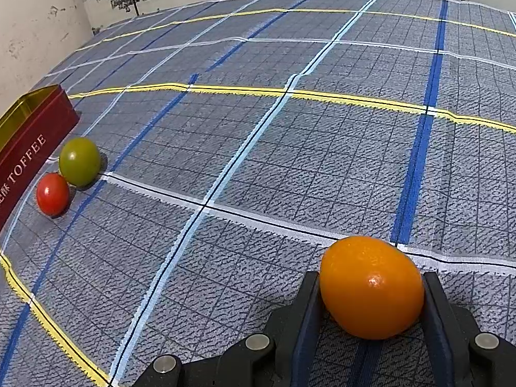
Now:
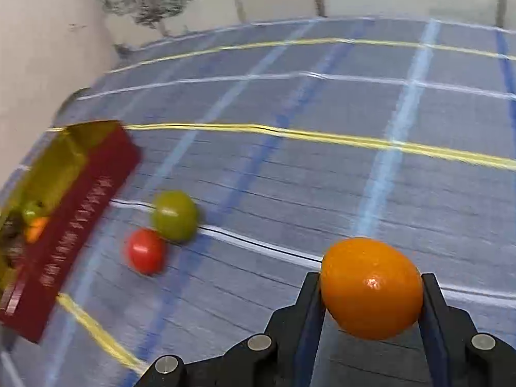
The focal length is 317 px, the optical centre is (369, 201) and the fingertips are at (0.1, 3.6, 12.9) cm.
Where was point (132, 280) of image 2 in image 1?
[40, 222]
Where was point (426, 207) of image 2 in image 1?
[302, 148]
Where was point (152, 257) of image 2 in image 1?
[56, 201]
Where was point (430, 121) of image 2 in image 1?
[340, 72]
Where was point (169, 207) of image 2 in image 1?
[71, 152]
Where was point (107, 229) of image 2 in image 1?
[35, 181]
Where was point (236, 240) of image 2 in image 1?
[123, 183]
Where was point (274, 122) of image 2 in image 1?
[188, 80]
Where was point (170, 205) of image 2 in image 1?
[72, 150]
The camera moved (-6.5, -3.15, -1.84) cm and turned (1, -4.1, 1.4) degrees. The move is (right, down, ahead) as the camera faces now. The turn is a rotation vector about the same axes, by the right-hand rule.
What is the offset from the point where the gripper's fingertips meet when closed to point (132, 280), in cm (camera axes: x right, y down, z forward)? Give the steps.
Match in image 1: (40, 222)
Lens distortion: too large to triangulate
Estimated depth: about 17.6 cm
Right of the camera: about -17.1 cm
Down from the camera: about 5.7 cm
Offset = (right, down, depth) - fingertips = (-17.1, 5.7, 17.6) - (0.1, 3.6, 12.9) = (-17.2, 2.1, 4.7) cm
Is that point where the fingertips would close? no
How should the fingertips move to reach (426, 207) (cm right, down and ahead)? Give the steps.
Match in image 1: (302, 148)
Lens distortion: small
Corrected for the turn = (302, 148) rotated by (-1, 4.1, -1.4) degrees = (324, 156)
Parallax in x = 324 - 426 = -102 px
Pixels from centre = 324 - 369 = -45 px
Depth = (focal length * move right - pixels from centre * move ahead) / parallax = (317 * (-6.5) - (-45) * (-1.84)) / (-102) = (-2060.5 - 82.8) / (-102) = -2143.3 / (-102) = 21.0 cm
Right of the camera = (x - centre x) * depth / focal length = (426 - 369) * 21.0 / 317 = 3.8 cm
Down from the camera = (y - centre y) * depth / focal length = (207 - 201) * 21.0 / 317 = 0.4 cm
Offset = (right, down, depth) - fingertips = (3.8, 0.4, 21.0) - (0.1, 3.6, 12.9) = (3.7, -3.2, 8.1) cm
Is that point where the fingertips would close? no
